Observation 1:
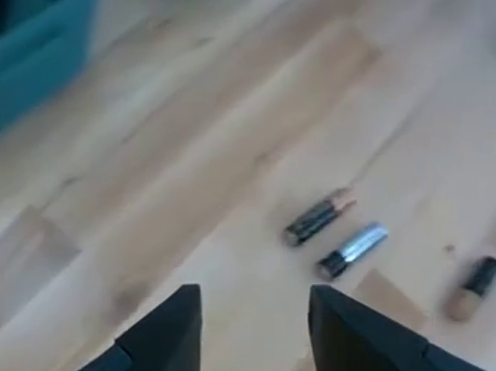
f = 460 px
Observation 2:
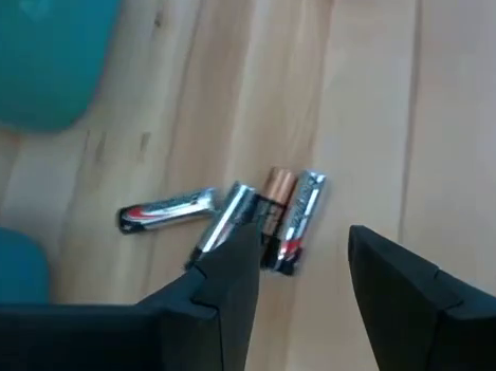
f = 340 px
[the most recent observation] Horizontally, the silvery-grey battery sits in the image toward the left.
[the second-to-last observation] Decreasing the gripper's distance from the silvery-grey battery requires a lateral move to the right.
